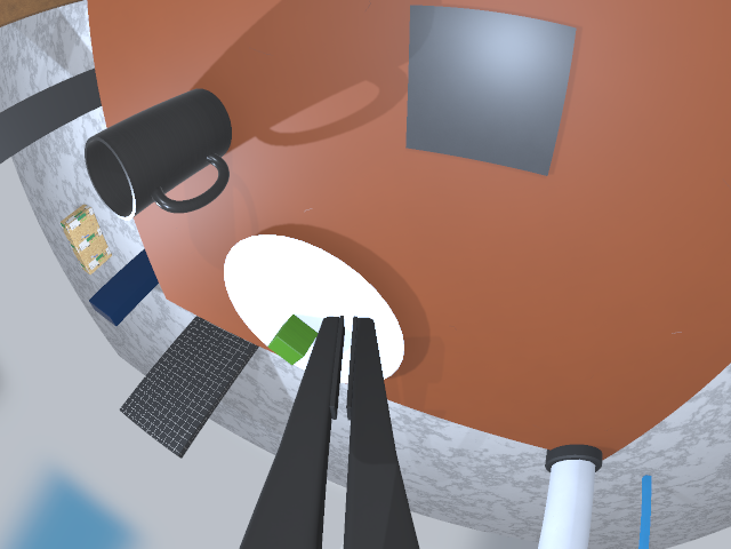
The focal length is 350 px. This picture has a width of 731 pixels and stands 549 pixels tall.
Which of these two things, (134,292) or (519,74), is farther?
(134,292)

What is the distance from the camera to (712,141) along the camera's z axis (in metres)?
0.134

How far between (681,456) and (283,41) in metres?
2.479

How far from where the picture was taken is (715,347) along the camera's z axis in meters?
0.212

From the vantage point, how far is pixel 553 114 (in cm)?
17.9

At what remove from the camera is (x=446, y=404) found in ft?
1.411

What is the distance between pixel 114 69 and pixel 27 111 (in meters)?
1.295

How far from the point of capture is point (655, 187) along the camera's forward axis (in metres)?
0.174

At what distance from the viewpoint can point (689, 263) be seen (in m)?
0.189

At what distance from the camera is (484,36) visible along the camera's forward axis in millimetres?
166

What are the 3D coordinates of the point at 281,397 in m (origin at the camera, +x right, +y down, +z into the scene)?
(-0.625, 0.906, 2.433)

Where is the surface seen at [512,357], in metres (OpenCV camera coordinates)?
(0.149, 0.085, 0.329)

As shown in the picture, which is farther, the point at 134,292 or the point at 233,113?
the point at 134,292

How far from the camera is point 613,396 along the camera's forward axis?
0.306 metres

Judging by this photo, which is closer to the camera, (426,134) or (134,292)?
(426,134)

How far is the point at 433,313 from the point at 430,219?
105 mm

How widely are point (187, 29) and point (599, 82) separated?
322mm
